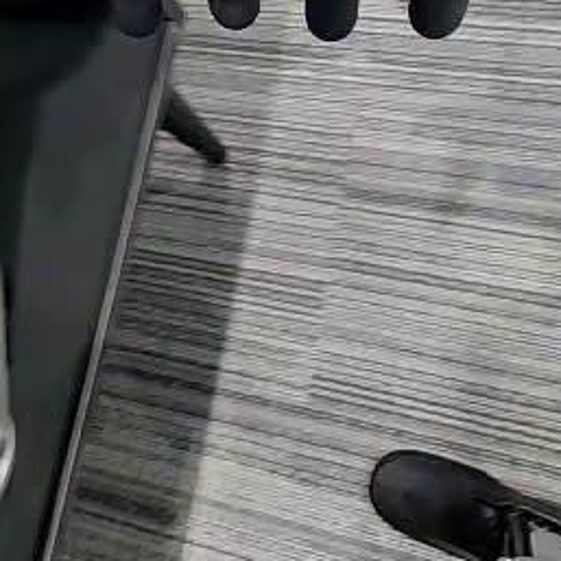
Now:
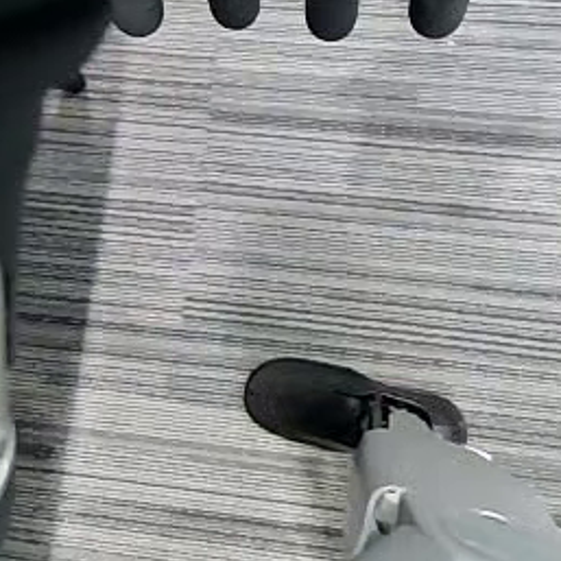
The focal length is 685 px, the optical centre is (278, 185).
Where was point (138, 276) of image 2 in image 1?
[266, 348]
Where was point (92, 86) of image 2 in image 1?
[232, 157]
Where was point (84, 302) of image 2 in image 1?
[213, 369]
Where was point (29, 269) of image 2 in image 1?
[166, 332]
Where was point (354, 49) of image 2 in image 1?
[497, 134]
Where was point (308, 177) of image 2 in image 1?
[444, 262]
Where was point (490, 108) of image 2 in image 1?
out of view
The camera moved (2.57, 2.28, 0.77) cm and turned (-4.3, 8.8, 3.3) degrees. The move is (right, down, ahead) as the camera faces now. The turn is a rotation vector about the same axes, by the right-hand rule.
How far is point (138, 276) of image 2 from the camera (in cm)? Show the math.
Match in image 1: (266, 348)
Lens distortion: small
With the camera's turn undone = (266, 348) rotated by (4.3, -8.8, -3.3) degrees = (169, 300)
Shift in x = 169 - 138 = 31 px
Pixels from centre = 169 - 278 = -109 px
Depth = (focal length × move right - pixels from centre × move ahead) / shift = (685 × 2.57 - (-109) × 0.77) / 31 = (1760.45 - (-83.93)) / 31 = 1844.38 / 31 = 59.5 cm
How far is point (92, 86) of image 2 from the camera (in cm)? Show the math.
Match in image 1: (232, 157)
Lens distortion: small
With the camera's turn undone = (232, 157) rotated by (4.3, -8.8, -3.3) degrees = (121, 110)
Shift in x = 121 - 92 = 29 px
Pixels from centre = 121 - 278 = -157 px
Depth = (focal length × move right - pixels from centre × move ahead) / shift = (685 × 2.57 - (-157) × 0.77) / 29 = (1760.45 - (-120.89)) / 29 = 1881.34 / 29 = 64.9 cm
